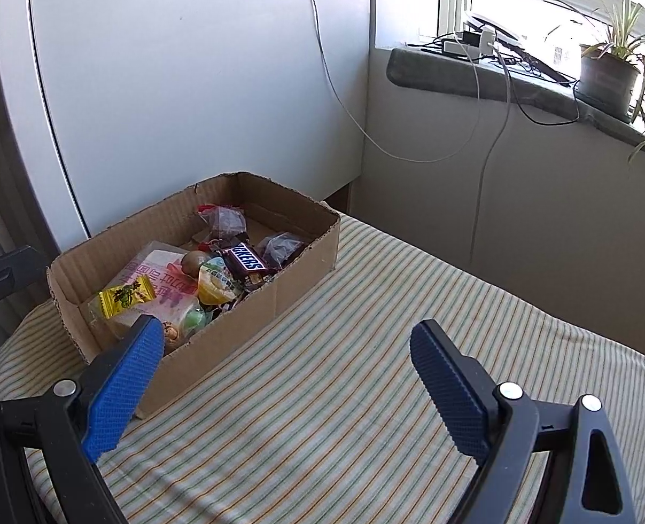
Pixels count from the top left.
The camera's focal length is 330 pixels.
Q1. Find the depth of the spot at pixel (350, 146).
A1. 69.3 cm

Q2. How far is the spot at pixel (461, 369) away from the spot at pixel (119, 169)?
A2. 36.4 cm

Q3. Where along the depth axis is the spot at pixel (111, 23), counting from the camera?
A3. 20.8 cm

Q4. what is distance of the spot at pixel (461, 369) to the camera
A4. 8.4 cm

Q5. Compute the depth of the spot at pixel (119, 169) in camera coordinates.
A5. 30.2 cm

